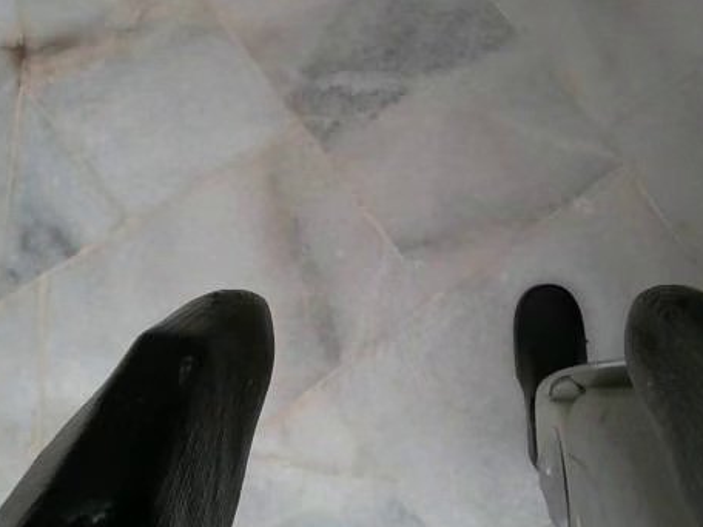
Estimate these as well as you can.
which is nearer, the point at column 404, row 369 or the point at column 208, row 516 the point at column 208, row 516
which is nearer, the point at column 509, row 230 or the point at column 692, row 401 the point at column 692, row 401
What's the range from the camera to the point at column 296, row 116 (centimeters)? 71.3 cm
How far away does the point at column 142, row 179 sit from the point where this was shot (centimeters)? 74.9 cm
